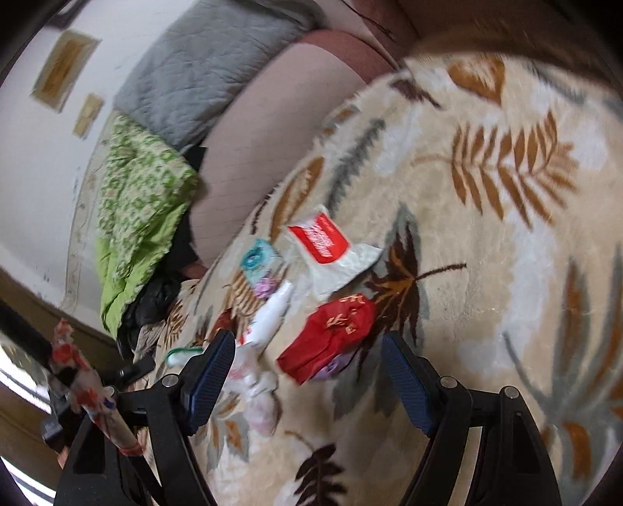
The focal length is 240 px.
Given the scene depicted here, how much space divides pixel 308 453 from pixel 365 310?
0.129 meters

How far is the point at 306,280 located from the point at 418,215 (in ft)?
0.448

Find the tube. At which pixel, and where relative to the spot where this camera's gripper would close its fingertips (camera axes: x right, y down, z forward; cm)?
[273,311], offset (-3.8, 1.0, 12.7)

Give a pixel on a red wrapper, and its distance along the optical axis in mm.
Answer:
(331, 338), 172 mm

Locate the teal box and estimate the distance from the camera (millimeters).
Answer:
[257, 258], 337 millimeters

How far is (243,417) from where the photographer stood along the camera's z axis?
0.233 m

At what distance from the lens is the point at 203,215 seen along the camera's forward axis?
21.18 inches

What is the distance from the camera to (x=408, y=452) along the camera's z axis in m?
0.105

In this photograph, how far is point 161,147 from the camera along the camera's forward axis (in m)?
0.442

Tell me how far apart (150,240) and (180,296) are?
7.28 inches

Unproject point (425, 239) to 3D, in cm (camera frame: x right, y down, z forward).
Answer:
(9.3, -2.3, 17.2)

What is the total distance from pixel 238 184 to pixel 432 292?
19.03 inches

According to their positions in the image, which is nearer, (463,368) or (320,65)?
(463,368)

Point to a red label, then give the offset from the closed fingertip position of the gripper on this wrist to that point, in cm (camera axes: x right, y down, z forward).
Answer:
(331, 248), offset (2.0, -5.5, 8.8)

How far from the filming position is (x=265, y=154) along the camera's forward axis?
0.482 meters

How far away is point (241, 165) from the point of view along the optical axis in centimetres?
49.0

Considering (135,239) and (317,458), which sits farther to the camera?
(135,239)

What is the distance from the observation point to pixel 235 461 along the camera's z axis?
0.660ft

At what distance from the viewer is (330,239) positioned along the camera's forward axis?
223 mm

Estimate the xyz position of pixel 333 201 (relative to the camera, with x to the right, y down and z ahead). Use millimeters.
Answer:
(32, -87, 295)

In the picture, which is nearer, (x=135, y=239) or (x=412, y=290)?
(x=412, y=290)

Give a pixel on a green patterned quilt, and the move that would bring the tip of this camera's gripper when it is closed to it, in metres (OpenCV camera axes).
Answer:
[136,201], offset (-0.445, -0.212, 0.358)
